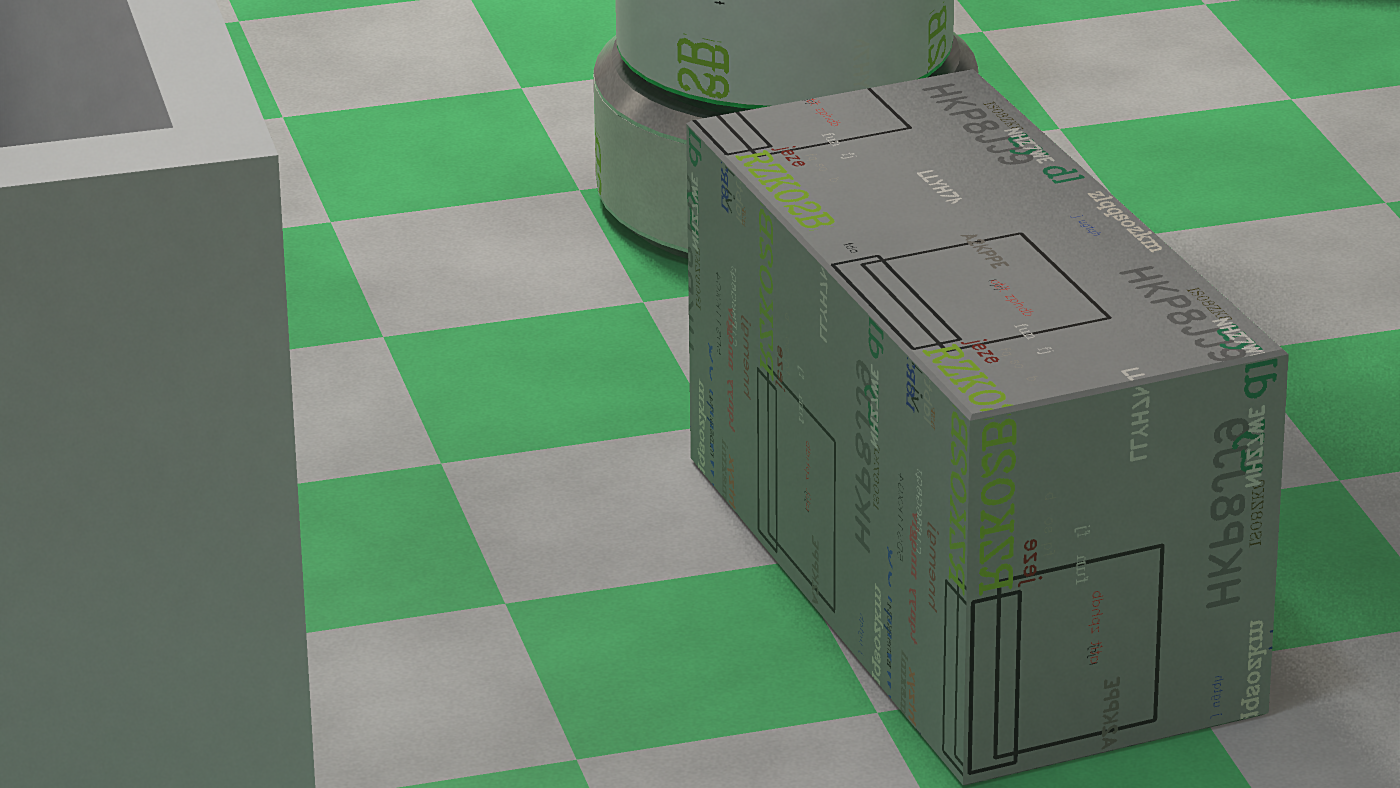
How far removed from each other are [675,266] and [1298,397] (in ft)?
0.469

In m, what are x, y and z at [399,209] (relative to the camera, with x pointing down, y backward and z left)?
(-0.041, -1.054, 0.067)

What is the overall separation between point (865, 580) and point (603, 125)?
0.195m

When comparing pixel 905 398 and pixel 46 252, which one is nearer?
pixel 46 252

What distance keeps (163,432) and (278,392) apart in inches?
0.71

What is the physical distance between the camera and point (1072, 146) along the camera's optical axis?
3.539 feet

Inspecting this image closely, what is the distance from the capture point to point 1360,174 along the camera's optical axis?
106.4cm

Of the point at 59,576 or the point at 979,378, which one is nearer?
the point at 59,576

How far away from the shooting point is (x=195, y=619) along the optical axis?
718 mm

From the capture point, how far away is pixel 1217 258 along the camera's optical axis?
102.8cm

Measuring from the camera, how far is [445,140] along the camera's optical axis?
42.71 inches

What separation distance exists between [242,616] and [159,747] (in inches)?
1.01

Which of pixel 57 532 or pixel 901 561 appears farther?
pixel 901 561

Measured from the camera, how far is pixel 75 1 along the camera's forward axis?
2.687 ft

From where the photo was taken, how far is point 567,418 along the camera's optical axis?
3.175 ft

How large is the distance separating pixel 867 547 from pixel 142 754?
0.604 feet

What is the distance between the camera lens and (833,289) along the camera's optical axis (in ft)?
2.815

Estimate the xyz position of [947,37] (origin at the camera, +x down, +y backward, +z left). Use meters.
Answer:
(-0.077, -1.025, -0.054)

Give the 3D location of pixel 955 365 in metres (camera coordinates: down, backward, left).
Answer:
(-0.005, -0.825, -0.045)

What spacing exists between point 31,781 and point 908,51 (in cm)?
34.8

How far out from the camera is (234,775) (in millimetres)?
733
